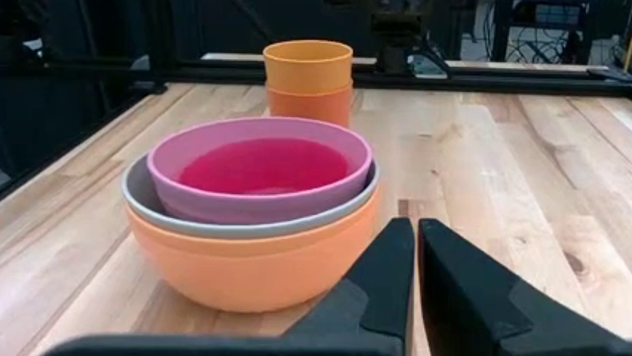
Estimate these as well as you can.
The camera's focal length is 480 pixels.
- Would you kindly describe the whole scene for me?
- A stack of colourful bowls sits on a light wooden tabletop, with orange cups stacked behind it. Dark gripper fingers reach in from the bottom of the view. The background is mostly dark, with some black framing and cables.
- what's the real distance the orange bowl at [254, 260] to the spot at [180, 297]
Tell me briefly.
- Around 94 millimetres, point to point.
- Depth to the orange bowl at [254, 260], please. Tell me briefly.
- Depth: 282 millimetres.
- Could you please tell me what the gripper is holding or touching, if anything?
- The gripper does not appear to be holding anything.
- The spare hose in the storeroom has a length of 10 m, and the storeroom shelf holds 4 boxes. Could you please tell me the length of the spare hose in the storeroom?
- The spare hose in the storeroom is 10 m long.
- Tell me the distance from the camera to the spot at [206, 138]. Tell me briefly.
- The depth is 384 millimetres.
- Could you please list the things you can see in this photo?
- I can see stacked bowls, stacked orange cups, a wooden tabletop, dark gripper fingers, and black framing and cables in the background.
